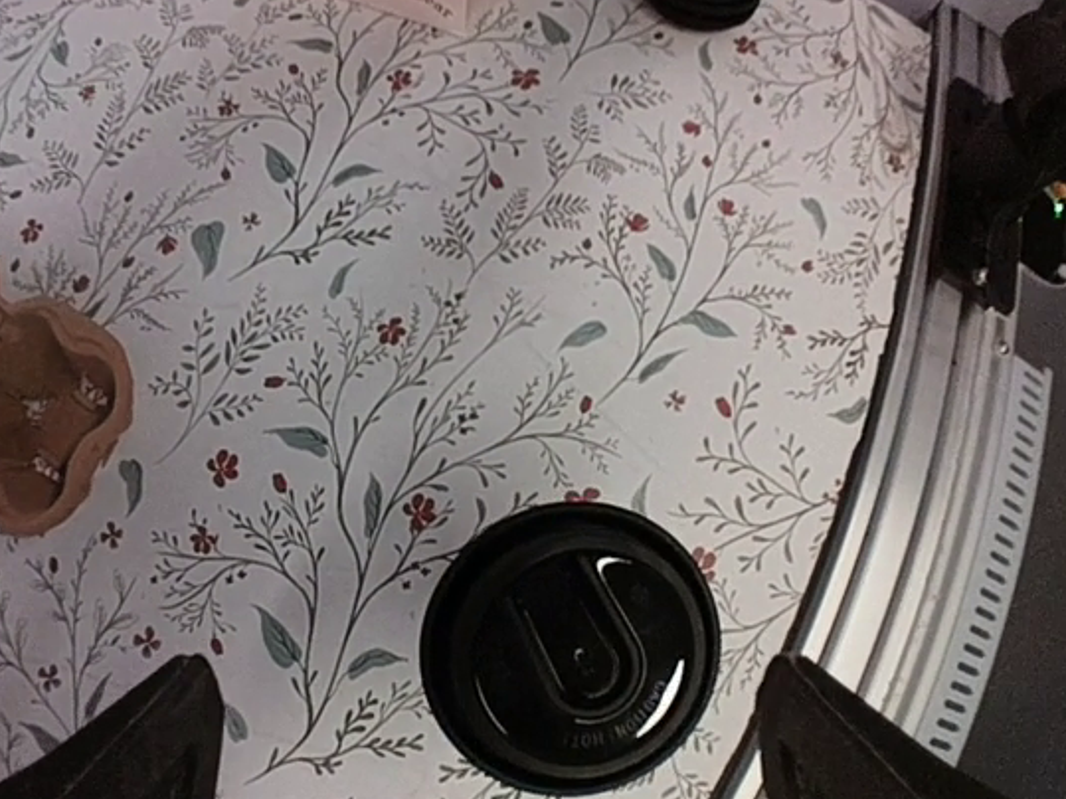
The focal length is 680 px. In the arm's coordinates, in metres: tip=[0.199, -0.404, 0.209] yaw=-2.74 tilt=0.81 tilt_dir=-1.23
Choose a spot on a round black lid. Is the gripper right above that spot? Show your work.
Round black lid: at (568, 627)
Going straight down, the gripper lands at: (473, 660)
Gap right in the image ≈ 0.026 m
Gap up in the image ≈ 0.008 m
Image right, in the arm's axes = (cos(yaw), sin(yaw)) = (cos(-2.74), sin(-2.74)) = (-0.920, -0.391)
Image up, in the arm's axes = (-sin(yaw), cos(yaw)) = (0.391, -0.920)
Move = gap right · image right + gap up · image up = 0.026 · (-0.920, -0.391) + 0.008 · (0.391, -0.920) = (-0.021, -0.018) m
Goal = tip + move = (0.199, -0.404) + (-0.021, -0.018) = (0.178, -0.422) m
Distance to move = √((-0.021)² + (-0.018)²) = 0.028 m
Lined up (within 0.02 m)? 0.028 ≥ 0.02, so no
